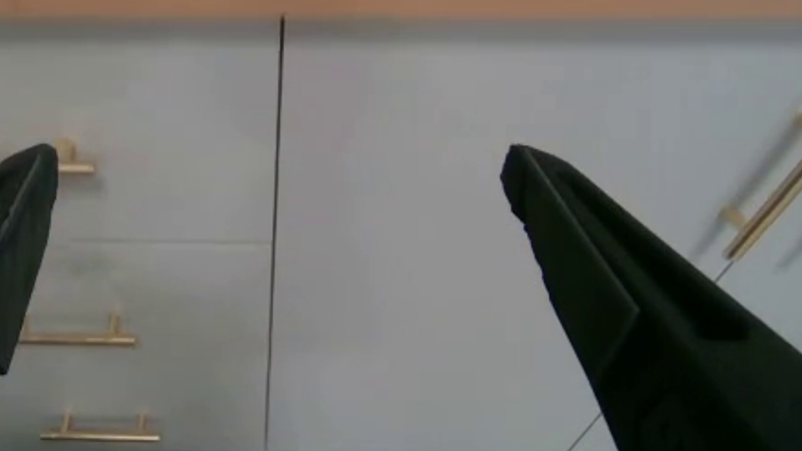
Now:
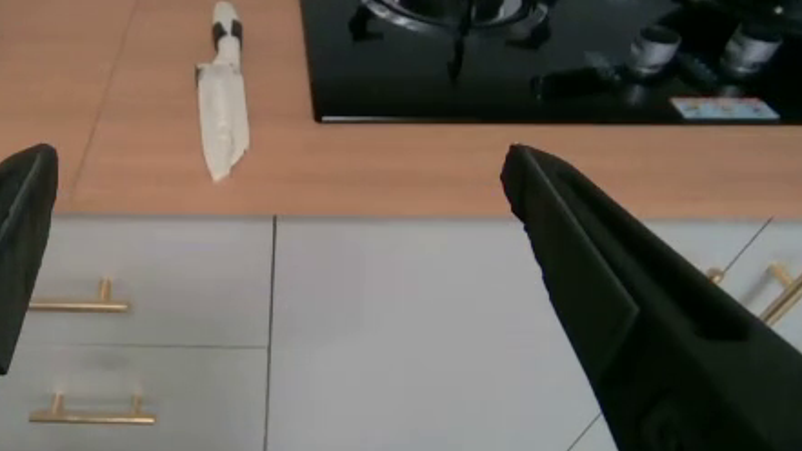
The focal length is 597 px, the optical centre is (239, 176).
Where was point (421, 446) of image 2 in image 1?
[448, 386]
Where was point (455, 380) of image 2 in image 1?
[496, 291]
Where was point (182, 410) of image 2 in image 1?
[171, 334]
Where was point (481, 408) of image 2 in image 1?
[523, 332]
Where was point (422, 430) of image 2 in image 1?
[451, 363]
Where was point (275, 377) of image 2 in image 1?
[280, 285]
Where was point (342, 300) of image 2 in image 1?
[365, 166]
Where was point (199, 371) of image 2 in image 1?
[188, 277]
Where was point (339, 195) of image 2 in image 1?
out of view
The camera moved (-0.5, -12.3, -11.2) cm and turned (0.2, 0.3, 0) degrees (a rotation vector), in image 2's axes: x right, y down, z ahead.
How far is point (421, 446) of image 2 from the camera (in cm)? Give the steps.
Match in image 1: (448, 386)
Lens distortion: small
With the camera's turn undone = (448, 386) rotated by (-0.2, -0.3, 0) degrees = (445, 388)
Disparity in y = 388 - 446 = -58 px
Pixels from centre = 388 - 176 = 212 px
Depth = (focal length * move down - pixels from centre * move ahead) / disparity = (597 * (-12.3) - 212 * (-11.2)) / (-58) = (-7343.1 - (-2374.4)) / (-58) = -4968.7 / (-58) = 85.7 cm
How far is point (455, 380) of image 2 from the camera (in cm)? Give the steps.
Match in image 1: (496, 291)
Lens distortion: small
With the camera's turn undone = (496, 291) rotated by (-0.2, -0.3, 0) degrees = (492, 293)
Disparity in y = 293 - 380 = -87 px
Pixels from centre = 293 - 176 = 117 px
Depth = (focal length * move down - pixels from centre * move ahead) / disparity = (597 * (-12.3) - 117 * (-11.2)) / (-87) = (-7343.1 - (-1310.4)) / (-87) = -6032.7 / (-87) = 69.3 cm
